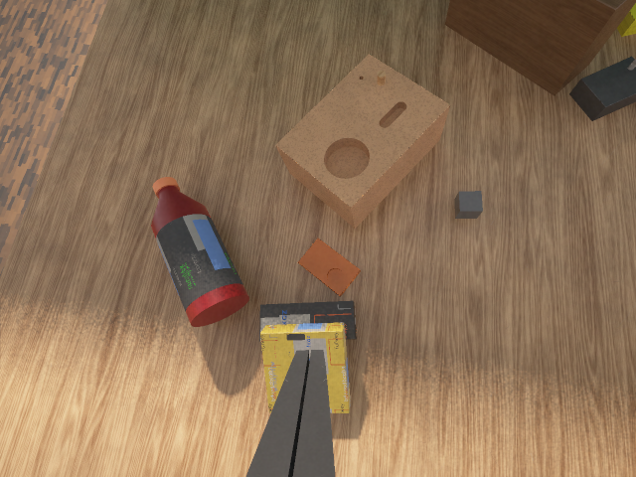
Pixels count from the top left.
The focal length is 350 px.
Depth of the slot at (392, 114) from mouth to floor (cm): 1
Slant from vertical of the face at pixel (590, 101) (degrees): 0
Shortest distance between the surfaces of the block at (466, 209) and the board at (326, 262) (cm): 13
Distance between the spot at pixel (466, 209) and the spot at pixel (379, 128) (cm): 13
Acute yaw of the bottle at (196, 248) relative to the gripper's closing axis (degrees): 61
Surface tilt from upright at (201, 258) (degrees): 65
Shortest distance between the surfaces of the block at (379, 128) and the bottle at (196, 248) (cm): 11
